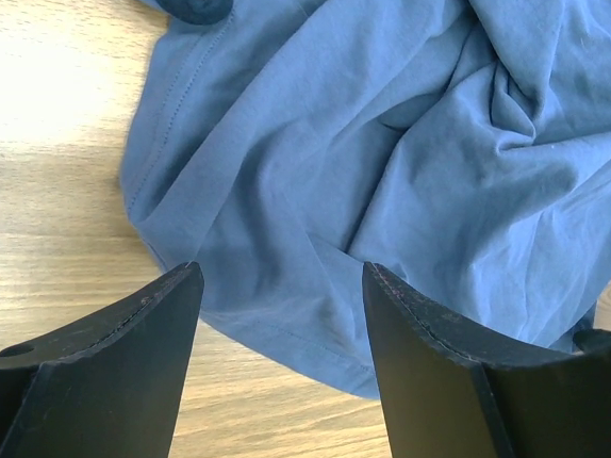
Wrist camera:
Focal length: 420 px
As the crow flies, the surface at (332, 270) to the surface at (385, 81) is 9 cm.
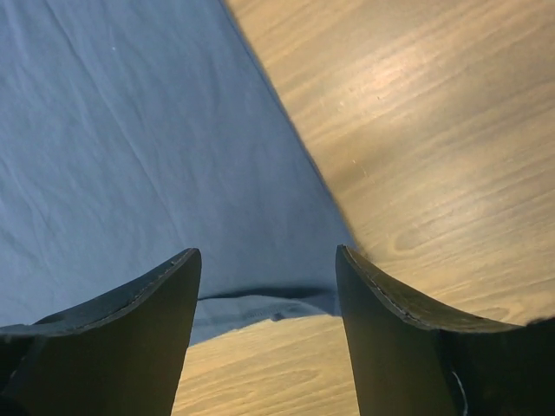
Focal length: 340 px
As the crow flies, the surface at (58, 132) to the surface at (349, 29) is 24 cm.
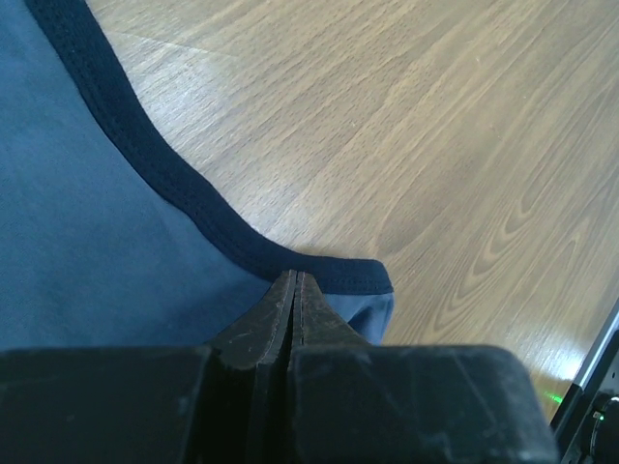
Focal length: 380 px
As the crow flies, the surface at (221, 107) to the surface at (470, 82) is 16 cm.
